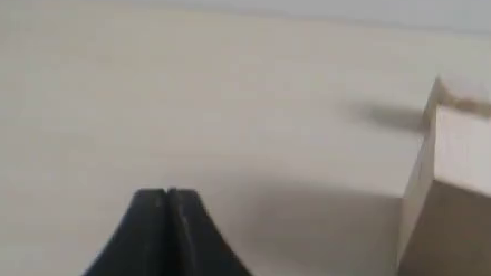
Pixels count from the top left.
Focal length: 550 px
How far sideways must you move the gripper to be aligned with the large cube at (469, 209)? -> 6.7 in right
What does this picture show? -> It shows a robot gripper's dark fingertips over a mostly empty cream-coloured surface, with a couple of pale box-shaped objects partly in view on the right.
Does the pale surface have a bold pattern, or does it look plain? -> It looks mostly plain, with soft shadows
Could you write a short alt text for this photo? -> A blurry view of a pale surface with light tan blocky objects at the right edge and dark gripper tips at the bottom.
